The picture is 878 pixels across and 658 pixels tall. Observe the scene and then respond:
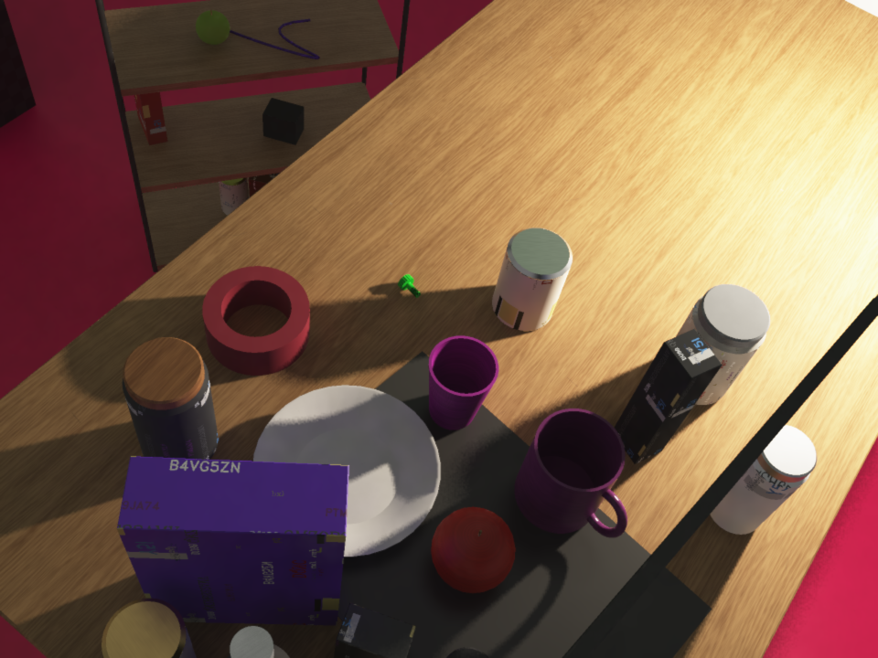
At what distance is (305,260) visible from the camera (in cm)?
114.7

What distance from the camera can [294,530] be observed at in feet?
2.35

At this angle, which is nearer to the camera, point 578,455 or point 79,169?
point 578,455

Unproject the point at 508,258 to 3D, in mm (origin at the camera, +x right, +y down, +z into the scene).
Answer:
(77, -78, 1050)

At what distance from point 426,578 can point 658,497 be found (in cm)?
27.0

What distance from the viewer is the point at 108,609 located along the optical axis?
894mm

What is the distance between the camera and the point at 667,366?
0.92 m

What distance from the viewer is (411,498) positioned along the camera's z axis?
97.8 centimetres

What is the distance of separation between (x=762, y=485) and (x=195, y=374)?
55.0cm

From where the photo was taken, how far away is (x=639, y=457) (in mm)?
1031

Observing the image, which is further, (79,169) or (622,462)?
(79,169)

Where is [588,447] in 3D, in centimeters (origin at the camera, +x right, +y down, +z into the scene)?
(15.6, 12.4, 99.5)

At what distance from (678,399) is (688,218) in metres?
0.41

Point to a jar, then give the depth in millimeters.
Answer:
[767, 482], 913 millimeters

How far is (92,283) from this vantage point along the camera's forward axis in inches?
85.19

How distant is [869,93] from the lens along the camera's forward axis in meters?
1.45

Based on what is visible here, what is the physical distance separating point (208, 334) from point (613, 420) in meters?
0.46

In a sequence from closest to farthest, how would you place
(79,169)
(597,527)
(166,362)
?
(166,362) → (597,527) → (79,169)
